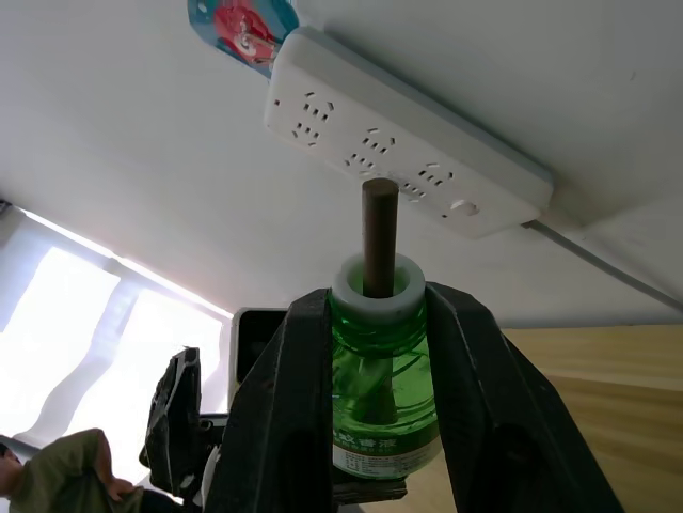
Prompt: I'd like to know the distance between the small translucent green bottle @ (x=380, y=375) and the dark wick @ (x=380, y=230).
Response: Roughly 3.5 cm in a straight line.

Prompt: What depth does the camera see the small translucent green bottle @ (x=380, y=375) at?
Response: The camera is 9.4 cm from the small translucent green bottle @ (x=380, y=375).

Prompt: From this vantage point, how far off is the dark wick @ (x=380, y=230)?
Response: I'd estimate 8.2 cm.

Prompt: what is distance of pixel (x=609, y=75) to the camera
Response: Maybe 17.6 cm.

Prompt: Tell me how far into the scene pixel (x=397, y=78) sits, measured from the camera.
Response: I'd estimate 22.9 cm.

